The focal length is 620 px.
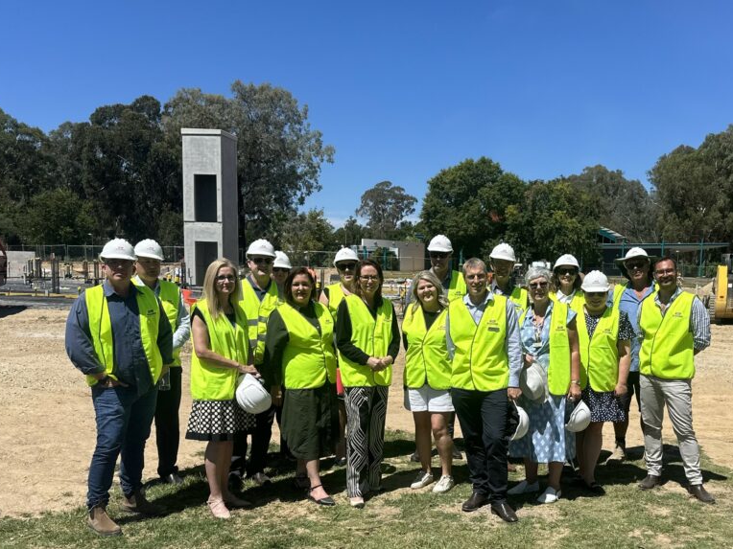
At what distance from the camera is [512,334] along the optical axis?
4397 mm

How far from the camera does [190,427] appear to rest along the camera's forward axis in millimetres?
4331

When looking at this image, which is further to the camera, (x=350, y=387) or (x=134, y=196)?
(x=134, y=196)

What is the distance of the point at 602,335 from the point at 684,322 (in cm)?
62

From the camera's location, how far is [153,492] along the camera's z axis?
499cm

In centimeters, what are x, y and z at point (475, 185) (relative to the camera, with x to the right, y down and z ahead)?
(880, -720, 4992)

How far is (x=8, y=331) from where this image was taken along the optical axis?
14031 mm

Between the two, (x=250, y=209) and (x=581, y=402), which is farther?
(x=250, y=209)

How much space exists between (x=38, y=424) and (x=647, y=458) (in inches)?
250

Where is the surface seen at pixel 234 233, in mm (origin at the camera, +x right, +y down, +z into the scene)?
(-6631, -2081, 31570)

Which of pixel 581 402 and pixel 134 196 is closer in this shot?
pixel 581 402

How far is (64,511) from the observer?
4654 millimetres

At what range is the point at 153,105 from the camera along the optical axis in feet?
213

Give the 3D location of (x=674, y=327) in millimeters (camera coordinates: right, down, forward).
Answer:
(2340, 400, 4651)

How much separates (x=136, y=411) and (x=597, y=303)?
3429 mm

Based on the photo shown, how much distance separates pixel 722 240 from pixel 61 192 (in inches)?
2254

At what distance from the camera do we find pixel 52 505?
4.79 meters

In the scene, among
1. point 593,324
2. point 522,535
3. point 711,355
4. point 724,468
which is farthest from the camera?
point 711,355

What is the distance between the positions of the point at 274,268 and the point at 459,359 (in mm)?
2037

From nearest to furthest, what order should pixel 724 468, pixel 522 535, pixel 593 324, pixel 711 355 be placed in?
pixel 522 535, pixel 593 324, pixel 724 468, pixel 711 355

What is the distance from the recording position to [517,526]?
4.16m

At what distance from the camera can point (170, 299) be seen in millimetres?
4998

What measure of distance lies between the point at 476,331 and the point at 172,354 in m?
2.21
